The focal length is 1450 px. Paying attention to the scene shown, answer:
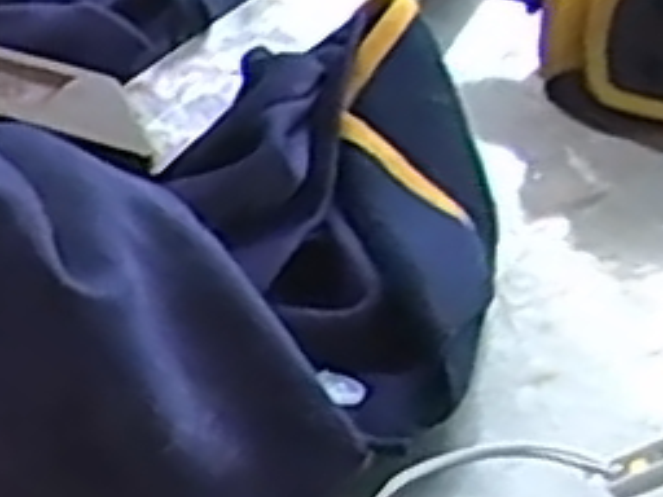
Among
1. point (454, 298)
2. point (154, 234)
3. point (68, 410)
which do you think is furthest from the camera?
point (454, 298)

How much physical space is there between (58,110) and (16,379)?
0.301ft

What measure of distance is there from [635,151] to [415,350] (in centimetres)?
12.6

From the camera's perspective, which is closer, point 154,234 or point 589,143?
point 154,234

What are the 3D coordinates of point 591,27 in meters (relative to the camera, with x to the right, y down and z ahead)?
(0.068, -0.058, 0.390)

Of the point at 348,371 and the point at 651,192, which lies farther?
the point at 651,192

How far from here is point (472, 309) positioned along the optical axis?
0.959 feet

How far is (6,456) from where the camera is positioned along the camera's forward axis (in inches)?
9.47

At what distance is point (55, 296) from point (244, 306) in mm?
39

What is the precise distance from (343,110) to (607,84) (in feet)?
0.327

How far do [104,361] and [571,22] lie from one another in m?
0.207

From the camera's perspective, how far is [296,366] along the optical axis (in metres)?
0.263

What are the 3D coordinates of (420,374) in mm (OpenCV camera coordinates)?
(18, 25, 289)

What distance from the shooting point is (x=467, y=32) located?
437 millimetres

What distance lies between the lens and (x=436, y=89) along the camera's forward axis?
34.2 centimetres

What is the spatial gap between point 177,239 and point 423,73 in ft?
0.311

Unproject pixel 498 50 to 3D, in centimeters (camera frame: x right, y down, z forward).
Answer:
(4.9, -5.8, 43.2)

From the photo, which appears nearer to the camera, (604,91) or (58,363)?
(58,363)

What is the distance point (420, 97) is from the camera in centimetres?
33.6

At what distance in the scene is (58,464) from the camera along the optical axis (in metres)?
0.241

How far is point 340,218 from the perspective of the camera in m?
0.312

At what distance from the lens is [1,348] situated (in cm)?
24.1

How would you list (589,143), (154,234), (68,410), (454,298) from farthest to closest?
(589,143) → (454,298) → (154,234) → (68,410)
